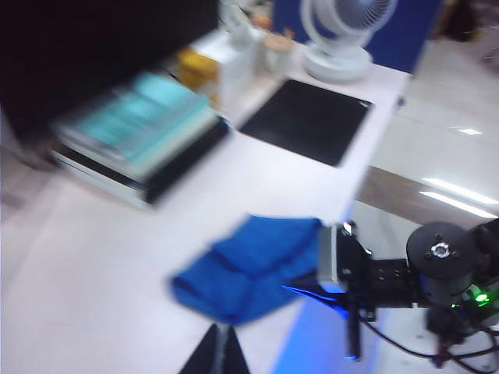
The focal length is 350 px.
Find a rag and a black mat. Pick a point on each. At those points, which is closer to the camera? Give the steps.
Rag: pixel (249, 265), depth ~ 55.9 cm
Black mat: pixel (308, 117), depth ~ 91.6 cm
Compare the depths: 55.9 < 91.6
Closer: rag
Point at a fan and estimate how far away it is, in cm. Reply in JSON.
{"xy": [339, 39], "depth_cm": 100.3}
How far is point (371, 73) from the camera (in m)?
1.118
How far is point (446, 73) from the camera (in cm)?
292.2
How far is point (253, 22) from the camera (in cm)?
104.0
